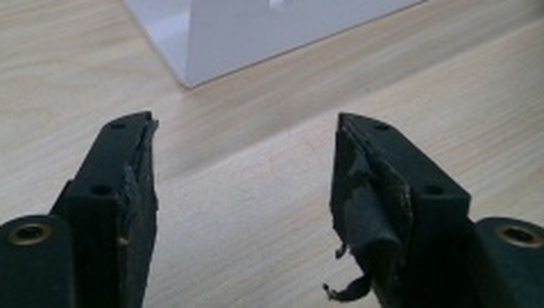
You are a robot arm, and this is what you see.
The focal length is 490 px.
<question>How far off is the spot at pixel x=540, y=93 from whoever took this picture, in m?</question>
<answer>0.214 metres or so.</answer>
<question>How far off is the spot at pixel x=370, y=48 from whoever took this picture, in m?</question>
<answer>0.211 metres or so.</answer>
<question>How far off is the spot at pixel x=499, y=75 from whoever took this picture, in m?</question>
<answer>0.216 metres or so.</answer>
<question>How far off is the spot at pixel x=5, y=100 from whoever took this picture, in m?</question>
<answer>0.161 metres or so.</answer>
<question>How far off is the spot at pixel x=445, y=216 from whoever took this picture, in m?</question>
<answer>0.079 metres or so.</answer>
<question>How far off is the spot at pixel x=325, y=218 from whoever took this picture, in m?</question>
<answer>0.162 metres or so.</answer>
